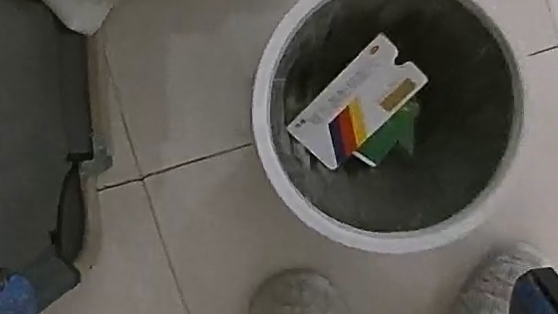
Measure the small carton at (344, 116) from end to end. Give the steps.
True size ≈ 12.9 cm
Endpoints: (310, 151), (400, 61)
Size in pixels = √((400 - 310)² + (151 - 61)²) = 127 px
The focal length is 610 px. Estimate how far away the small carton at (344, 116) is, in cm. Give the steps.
Distance = focal length · true size / size in pixels = 610 · 12.9 / 127 = 62.0 cm
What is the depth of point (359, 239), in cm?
50.6
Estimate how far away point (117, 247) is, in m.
0.754
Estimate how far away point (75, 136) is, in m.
0.689
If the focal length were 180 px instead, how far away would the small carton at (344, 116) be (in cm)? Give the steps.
Distance = focal length · true size / size in pixels = 180 · 12.9 / 127 = 18.3 cm
